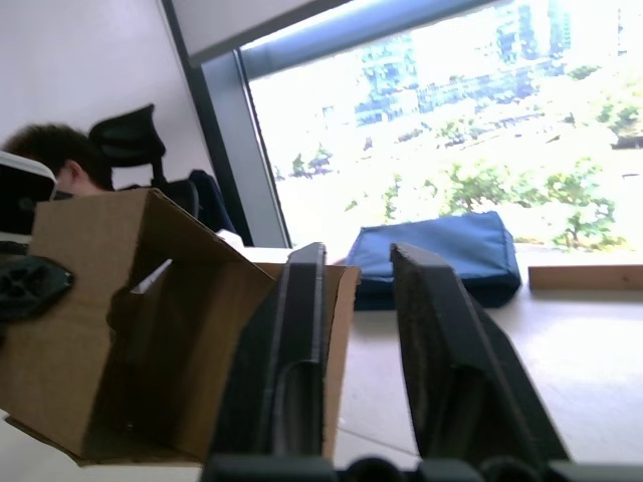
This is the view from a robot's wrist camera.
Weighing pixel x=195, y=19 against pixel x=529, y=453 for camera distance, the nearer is pixel x=529, y=453.
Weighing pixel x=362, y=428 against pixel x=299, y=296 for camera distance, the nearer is pixel x=299, y=296.
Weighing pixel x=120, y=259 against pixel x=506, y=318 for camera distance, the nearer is pixel x=120, y=259.
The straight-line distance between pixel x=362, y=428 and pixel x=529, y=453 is 30 centimetres.
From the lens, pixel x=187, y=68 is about 110 centimetres away.
